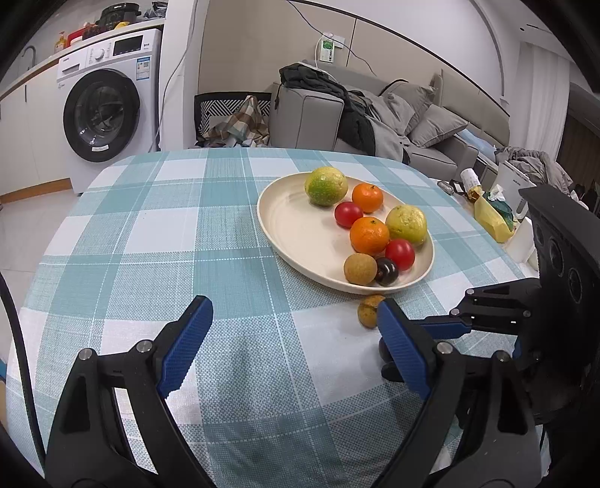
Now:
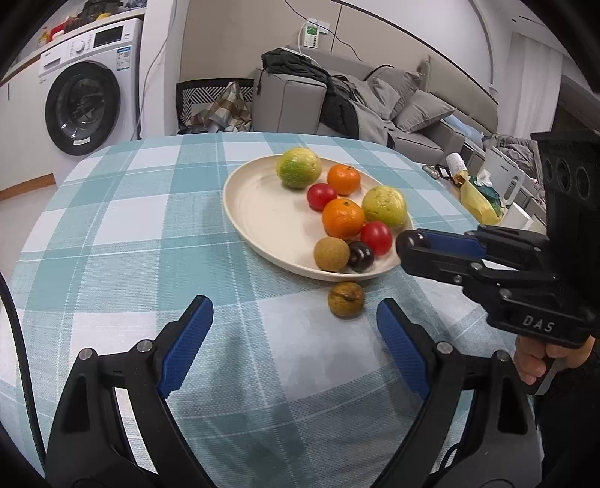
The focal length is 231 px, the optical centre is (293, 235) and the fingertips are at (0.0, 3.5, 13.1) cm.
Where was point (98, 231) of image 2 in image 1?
[127, 239]
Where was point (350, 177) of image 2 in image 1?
[374, 196]
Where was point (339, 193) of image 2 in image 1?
[364, 211]
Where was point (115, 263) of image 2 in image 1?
[147, 273]
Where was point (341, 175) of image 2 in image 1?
[365, 193]
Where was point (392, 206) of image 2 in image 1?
[414, 224]
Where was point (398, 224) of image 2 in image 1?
[420, 241]
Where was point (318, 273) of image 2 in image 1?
[349, 286]
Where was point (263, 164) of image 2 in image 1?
[291, 181]
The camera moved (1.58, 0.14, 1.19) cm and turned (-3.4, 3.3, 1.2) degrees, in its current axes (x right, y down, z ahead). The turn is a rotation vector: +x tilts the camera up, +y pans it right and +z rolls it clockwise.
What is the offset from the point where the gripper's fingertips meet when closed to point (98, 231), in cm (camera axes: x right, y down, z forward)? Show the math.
Match in image 1: (127, 239)
Lens distortion: too large to triangulate
Estimated depth ≈ 17.0 cm
Right of the camera ≈ -19.7 cm
Down from the camera ≈ -0.4 cm
Offset = (right, down, depth) − fingertips = (-19.7, -0.4, 17.0) − (0.0, 3.5, 13.1) = (-19.7, -3.9, 3.9) cm
Between the fingers? no
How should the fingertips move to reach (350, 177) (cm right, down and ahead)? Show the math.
Match in image 1: (374, 196)
Lens distortion: small
Corrected for the turn = (374, 196) rotated by (3.4, -3.3, -1.2) degrees = (359, 181)
Shift in x = 359 − 350 = 9 px, too small to triangulate
Estimated depth ≈ 26.2 cm
Right of the camera ≈ 6.8 cm
Down from the camera ≈ -6.9 cm
Offset = (right, down, depth) − fingertips = (6.8, -6.9, 26.2) − (0.0, 3.5, 13.1) = (6.8, -10.4, 13.1) cm
Between the fingers? no
